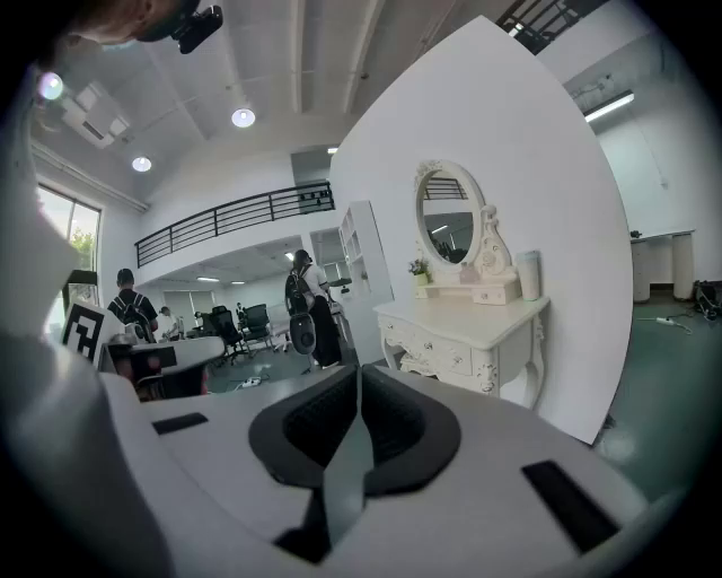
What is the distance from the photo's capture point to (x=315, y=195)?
407.0cm

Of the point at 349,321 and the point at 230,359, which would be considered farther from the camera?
the point at 230,359

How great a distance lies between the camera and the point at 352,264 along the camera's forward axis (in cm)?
259.9

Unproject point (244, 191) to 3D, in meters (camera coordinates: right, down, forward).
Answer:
(-3.075, -2.469, 3.621)

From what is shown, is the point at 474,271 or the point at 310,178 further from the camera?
the point at 310,178

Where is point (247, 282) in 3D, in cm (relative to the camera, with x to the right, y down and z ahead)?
(-337.8, -7.3, 451.4)

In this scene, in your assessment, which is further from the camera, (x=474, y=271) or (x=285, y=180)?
(x=285, y=180)

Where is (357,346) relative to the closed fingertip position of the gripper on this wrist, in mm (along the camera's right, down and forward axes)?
(-42, 637, 1762)

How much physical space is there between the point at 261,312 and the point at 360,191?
10.421ft

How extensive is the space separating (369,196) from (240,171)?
433.3 cm

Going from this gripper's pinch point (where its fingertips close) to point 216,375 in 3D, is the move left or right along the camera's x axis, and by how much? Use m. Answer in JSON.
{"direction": "left", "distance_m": 2.479}

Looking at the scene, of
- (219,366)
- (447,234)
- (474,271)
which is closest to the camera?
(474,271)

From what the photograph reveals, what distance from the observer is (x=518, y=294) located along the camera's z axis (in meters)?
0.54

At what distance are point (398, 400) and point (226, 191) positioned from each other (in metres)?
5.62

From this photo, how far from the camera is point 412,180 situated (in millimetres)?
1060

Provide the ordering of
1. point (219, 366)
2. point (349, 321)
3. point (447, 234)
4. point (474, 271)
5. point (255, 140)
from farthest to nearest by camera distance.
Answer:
point (255, 140)
point (219, 366)
point (349, 321)
point (447, 234)
point (474, 271)

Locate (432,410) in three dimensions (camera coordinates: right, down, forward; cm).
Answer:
(3.0, 5.3, 6.0)

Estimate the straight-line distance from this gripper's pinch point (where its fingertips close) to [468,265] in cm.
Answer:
87.9

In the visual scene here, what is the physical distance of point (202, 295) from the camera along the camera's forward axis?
13.627 ft

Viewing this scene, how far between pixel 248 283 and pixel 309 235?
8.098ft

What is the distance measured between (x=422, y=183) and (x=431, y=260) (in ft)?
1.65

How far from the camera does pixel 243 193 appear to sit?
3.61m

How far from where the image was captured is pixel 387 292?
77.14 inches

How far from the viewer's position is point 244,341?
321.4cm

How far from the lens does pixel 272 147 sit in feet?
11.77

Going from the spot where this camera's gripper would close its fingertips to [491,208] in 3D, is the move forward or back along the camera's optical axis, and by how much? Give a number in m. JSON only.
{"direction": "forward", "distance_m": 0.486}

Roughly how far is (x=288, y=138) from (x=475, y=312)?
576.1 cm
